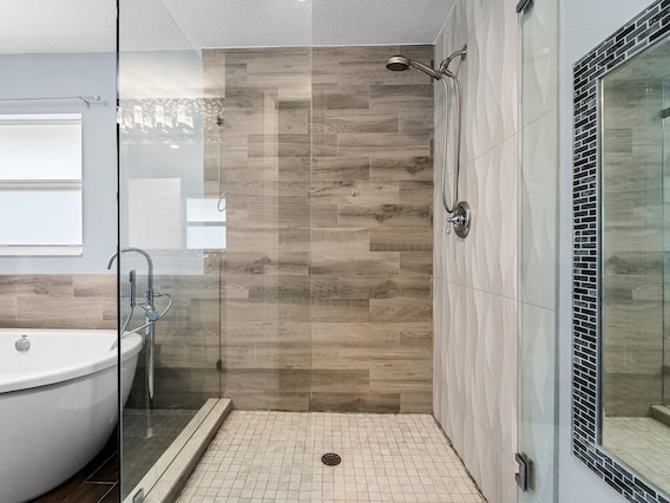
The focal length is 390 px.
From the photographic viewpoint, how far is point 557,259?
1.13 m

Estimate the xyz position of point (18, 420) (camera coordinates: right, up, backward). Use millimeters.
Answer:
(-1292, -690, -1533)

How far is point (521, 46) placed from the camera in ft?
4.42

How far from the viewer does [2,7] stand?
6.95 feet

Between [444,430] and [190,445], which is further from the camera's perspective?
[444,430]

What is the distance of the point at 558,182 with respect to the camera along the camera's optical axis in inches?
44.1

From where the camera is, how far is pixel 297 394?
163 centimetres

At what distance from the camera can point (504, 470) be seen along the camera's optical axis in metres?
1.50

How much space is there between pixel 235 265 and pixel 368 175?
1.22 metres

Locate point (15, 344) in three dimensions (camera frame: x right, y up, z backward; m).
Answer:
(-1.99, -0.58, -2.34)

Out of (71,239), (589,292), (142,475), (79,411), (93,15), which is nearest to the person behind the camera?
(589,292)

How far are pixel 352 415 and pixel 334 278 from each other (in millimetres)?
858

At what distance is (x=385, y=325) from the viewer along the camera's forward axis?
8.17ft

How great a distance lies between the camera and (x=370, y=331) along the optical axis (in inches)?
98.0

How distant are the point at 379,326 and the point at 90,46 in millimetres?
2632

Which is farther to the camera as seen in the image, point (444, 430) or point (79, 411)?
point (444, 430)

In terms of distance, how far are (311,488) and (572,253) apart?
1.30 meters

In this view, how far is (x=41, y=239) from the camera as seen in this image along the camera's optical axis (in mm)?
2687

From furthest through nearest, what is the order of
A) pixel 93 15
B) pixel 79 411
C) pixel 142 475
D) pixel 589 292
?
pixel 93 15, pixel 79 411, pixel 142 475, pixel 589 292

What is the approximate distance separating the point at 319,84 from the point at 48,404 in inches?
87.9

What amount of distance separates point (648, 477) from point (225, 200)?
1.46 m

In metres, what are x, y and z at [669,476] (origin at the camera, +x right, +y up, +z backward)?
(0.64, -0.43, -0.77)

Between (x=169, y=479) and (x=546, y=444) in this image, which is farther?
(x=169, y=479)
